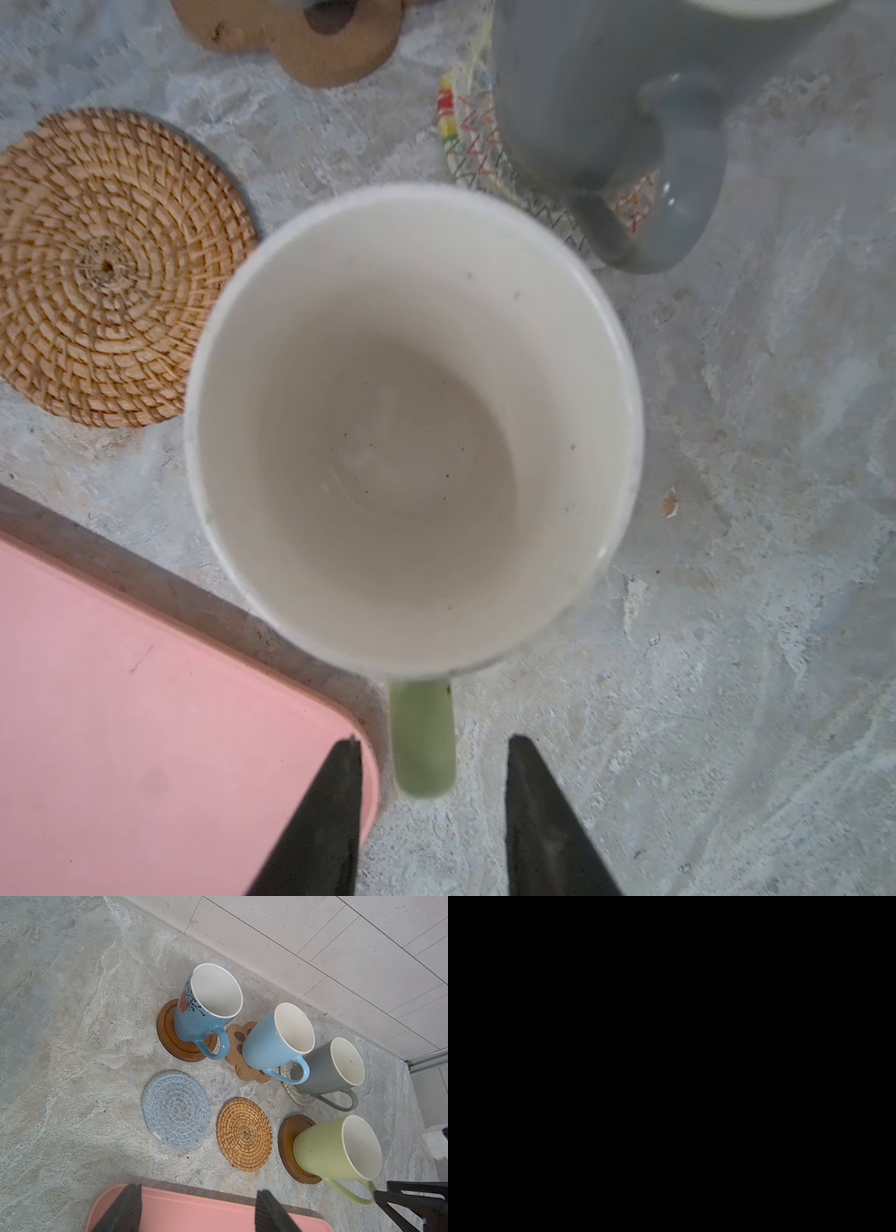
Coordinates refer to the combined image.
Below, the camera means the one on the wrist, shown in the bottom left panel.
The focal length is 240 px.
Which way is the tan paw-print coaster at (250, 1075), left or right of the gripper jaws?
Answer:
Right
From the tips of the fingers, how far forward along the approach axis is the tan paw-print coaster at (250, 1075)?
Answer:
12.7 inches
